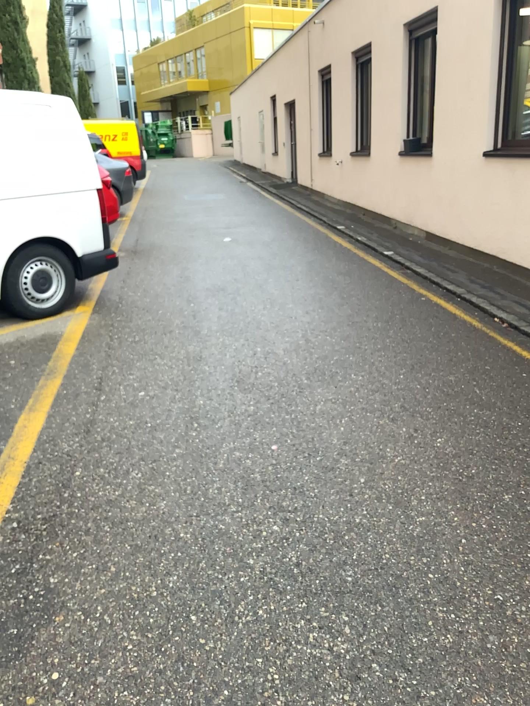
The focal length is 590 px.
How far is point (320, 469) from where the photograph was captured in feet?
9.30

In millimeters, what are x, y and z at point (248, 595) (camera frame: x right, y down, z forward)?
(-54, 871, 2057)

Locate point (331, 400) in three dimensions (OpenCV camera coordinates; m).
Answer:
(0.41, 0.33, 3.57)

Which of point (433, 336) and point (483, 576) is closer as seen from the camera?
point (483, 576)

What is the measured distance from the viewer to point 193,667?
5.87 ft

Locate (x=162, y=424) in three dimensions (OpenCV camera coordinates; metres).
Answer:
(-0.56, 0.44, 3.29)

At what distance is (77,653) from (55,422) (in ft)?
5.63

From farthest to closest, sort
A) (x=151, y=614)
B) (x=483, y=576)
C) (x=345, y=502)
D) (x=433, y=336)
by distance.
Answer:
(x=433, y=336)
(x=345, y=502)
(x=483, y=576)
(x=151, y=614)

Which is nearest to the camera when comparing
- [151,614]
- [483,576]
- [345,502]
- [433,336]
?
[151,614]

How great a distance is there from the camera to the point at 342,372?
3.98 m

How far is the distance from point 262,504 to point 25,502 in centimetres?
104

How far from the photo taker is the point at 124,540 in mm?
2336

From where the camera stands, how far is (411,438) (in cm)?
312

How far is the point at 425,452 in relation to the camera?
117 inches

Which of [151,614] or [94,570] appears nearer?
[151,614]

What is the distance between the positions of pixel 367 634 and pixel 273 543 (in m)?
0.54

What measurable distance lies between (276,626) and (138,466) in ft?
3.91

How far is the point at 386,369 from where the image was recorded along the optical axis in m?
4.03

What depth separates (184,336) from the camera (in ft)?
15.4

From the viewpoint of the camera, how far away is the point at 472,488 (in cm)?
267

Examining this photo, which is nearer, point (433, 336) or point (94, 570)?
point (94, 570)

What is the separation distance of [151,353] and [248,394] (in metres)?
1.06

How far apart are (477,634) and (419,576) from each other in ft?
0.94
